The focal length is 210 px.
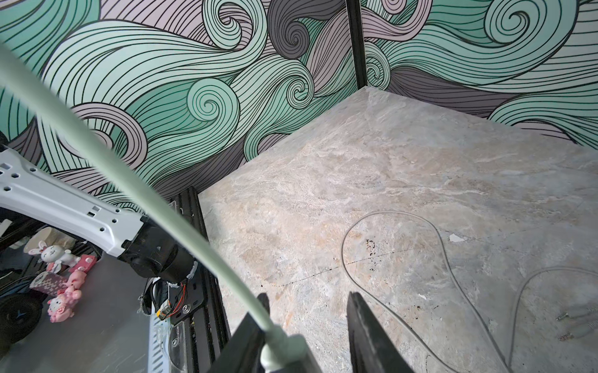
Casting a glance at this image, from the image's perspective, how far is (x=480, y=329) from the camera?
0.276 meters

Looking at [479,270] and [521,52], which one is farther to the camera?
[521,52]

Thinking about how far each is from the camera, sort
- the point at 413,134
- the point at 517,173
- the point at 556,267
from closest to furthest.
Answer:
1. the point at 556,267
2. the point at 517,173
3. the point at 413,134

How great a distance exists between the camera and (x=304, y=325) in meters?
0.338

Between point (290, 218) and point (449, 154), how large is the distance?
15.24 inches

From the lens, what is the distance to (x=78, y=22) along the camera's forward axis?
1.435ft

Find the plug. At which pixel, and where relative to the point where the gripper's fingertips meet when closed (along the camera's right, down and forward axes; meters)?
(282, 348), offset (-0.008, 0.005, -0.019)

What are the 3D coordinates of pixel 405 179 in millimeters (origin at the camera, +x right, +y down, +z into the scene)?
(218, -9, 469)

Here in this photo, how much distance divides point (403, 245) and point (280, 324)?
0.812ft

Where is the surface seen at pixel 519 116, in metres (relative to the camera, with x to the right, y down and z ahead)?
(0.479, -0.144, 0.475)

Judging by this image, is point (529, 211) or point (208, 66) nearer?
point (529, 211)

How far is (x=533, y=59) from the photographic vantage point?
414mm

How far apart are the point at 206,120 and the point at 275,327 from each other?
0.682 m

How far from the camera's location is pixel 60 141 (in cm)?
50.5

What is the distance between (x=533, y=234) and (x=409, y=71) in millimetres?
521

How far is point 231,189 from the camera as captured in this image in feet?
2.086

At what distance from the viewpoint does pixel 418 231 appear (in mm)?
385

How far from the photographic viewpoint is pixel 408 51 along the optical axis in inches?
24.66
